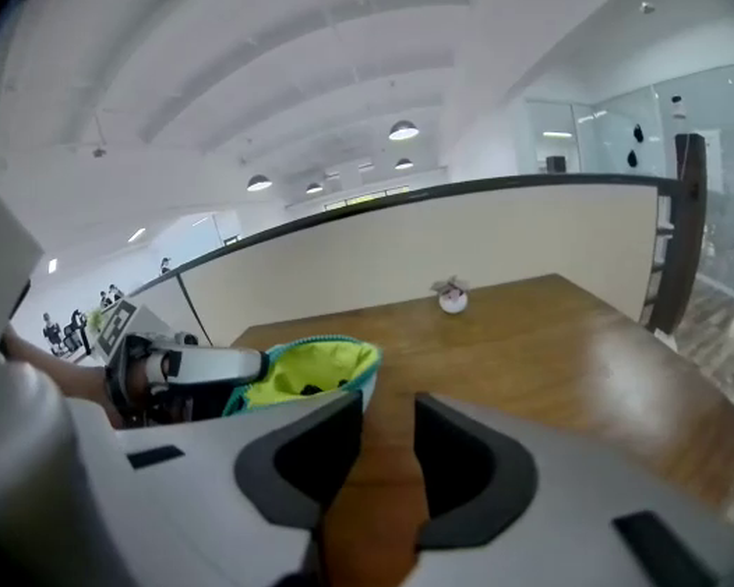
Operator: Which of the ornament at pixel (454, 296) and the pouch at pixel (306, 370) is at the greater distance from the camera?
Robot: the ornament
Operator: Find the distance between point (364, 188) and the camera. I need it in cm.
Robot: Its depth is about 442.4cm.
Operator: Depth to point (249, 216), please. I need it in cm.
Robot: About 461.9cm.
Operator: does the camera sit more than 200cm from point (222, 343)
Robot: No.
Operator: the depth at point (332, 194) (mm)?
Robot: Depth: 4580mm.
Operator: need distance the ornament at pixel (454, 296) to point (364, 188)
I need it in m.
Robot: Somewhere around 4.657m.
